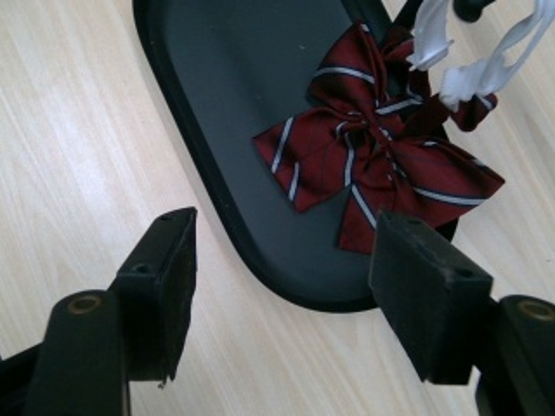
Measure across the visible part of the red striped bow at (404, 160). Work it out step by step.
Actual size ≈ 12.5 cm
Opposite edges: (313, 83), (465, 212)
Size in pixels = √((465 - 313)² + (212 - 83)²) = 199 px
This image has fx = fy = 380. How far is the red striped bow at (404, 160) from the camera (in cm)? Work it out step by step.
Distance from the camera = focal length · actual size / size in pixels = 380 · 12.5 / 199 = 23.9 cm
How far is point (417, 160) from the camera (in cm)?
21.2
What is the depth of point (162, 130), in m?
0.276
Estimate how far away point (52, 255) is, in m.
0.277
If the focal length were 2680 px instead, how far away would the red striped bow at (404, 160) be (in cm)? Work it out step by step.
Distance from the camera = focal length · actual size / size in pixels = 2680 · 12.5 / 199 = 168.3 cm
